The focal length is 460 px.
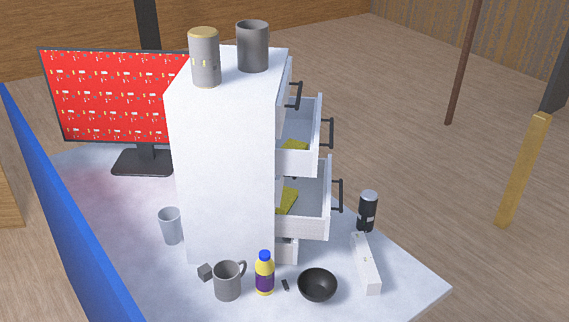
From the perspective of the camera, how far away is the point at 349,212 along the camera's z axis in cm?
147.1

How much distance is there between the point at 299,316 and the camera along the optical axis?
3.749 ft

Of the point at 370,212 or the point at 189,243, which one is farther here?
the point at 370,212

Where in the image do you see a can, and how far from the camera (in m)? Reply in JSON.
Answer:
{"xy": [367, 210], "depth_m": 1.340}

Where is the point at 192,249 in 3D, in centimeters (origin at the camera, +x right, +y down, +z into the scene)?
(-24.8, 23.9, 124.4)

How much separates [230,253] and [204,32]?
587mm

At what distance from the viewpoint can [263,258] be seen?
113.0cm

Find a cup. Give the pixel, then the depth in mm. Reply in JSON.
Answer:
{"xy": [172, 226], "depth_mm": 1288}

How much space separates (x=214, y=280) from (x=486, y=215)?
1763 millimetres

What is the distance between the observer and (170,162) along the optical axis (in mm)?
1672

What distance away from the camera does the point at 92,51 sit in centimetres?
144.0

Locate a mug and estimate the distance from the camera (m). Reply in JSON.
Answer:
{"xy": [252, 45], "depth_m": 1.057}

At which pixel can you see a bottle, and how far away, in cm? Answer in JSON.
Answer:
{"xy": [264, 274], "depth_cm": 114.6}

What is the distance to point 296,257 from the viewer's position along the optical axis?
4.095 feet

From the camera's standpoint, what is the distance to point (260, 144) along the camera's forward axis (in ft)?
3.388

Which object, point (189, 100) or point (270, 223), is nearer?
point (189, 100)

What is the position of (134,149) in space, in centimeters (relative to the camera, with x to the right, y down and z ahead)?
(-56.6, -4.2, 173.4)

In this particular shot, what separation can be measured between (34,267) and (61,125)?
83.6 centimetres

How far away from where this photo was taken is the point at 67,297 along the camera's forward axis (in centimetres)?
193.3

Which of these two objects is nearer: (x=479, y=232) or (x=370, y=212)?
(x=370, y=212)

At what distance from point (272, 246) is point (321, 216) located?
0.546 feet
